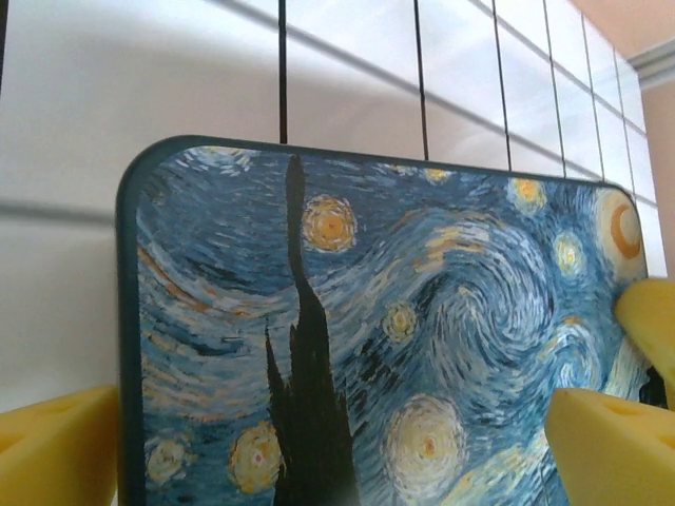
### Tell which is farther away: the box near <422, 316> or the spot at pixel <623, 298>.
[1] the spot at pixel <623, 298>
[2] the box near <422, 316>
1

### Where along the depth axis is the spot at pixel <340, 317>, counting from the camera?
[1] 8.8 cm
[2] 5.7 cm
1

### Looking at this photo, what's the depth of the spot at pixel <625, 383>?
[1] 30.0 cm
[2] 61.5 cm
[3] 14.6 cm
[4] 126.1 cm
3

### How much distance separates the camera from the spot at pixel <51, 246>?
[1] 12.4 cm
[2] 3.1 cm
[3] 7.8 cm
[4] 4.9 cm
1

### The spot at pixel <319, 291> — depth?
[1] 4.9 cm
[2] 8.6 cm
2

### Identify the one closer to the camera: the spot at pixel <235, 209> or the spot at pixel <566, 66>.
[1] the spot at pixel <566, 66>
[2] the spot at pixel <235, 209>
2

